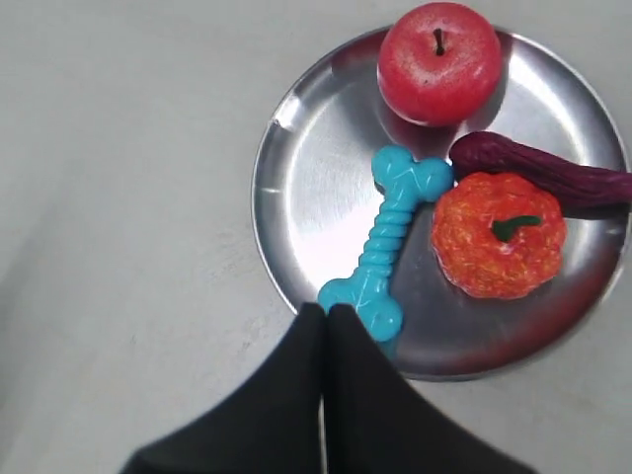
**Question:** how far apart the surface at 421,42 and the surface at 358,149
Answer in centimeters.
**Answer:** About 9.1 centimeters.

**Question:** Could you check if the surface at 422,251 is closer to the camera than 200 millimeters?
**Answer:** No.

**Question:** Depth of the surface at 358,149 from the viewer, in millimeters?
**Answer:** About 370 millimeters.

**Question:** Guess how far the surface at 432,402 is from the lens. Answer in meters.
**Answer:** About 0.327 meters.

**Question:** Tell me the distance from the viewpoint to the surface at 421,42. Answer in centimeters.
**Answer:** About 30.8 centimeters.

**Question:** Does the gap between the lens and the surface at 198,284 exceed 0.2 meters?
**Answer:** Yes.

